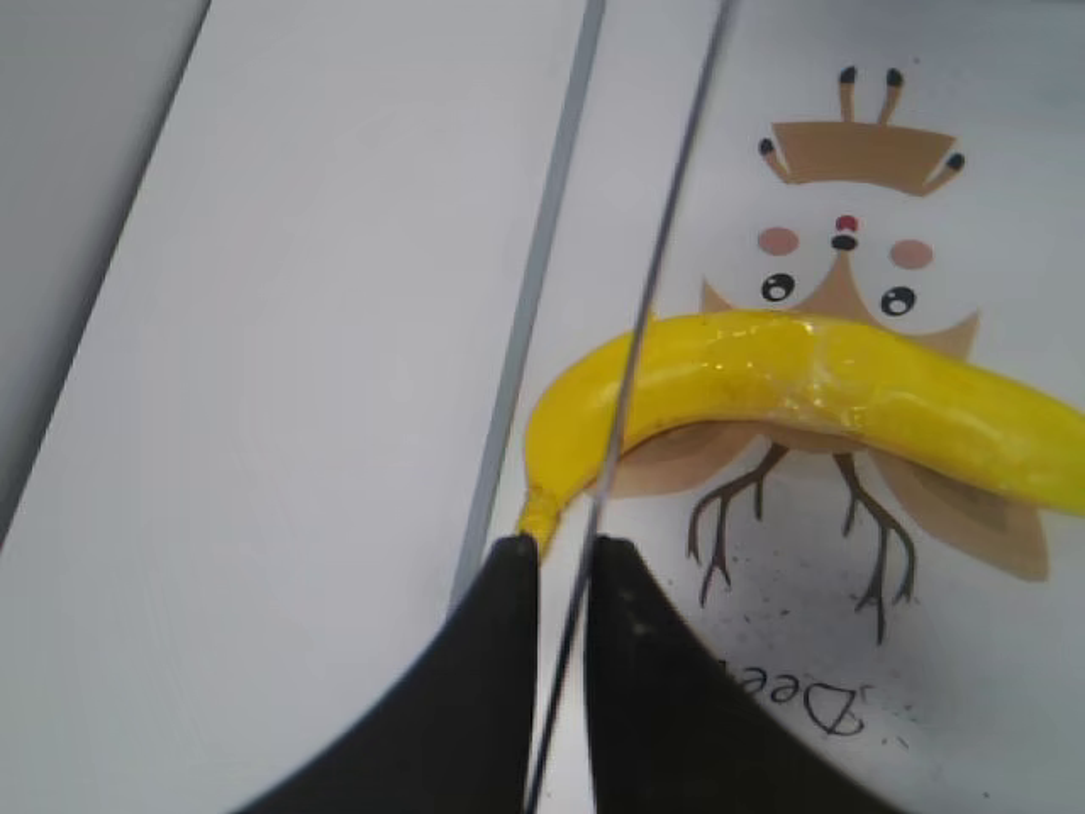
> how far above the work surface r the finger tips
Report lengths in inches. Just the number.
6.5
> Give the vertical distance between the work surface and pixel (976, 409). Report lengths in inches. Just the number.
1.3
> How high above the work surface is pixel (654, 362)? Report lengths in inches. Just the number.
1.4
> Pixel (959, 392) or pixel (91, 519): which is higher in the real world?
pixel (959, 392)
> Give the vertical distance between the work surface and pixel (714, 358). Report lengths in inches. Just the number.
1.4
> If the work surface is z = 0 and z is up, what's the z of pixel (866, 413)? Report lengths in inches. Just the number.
1.2
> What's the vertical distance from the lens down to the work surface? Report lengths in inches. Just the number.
11.3
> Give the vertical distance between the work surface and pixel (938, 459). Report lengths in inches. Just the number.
0.9
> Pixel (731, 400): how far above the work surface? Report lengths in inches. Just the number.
1.2
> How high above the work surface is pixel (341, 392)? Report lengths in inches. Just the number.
0.0
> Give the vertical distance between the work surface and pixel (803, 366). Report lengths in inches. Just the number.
1.3
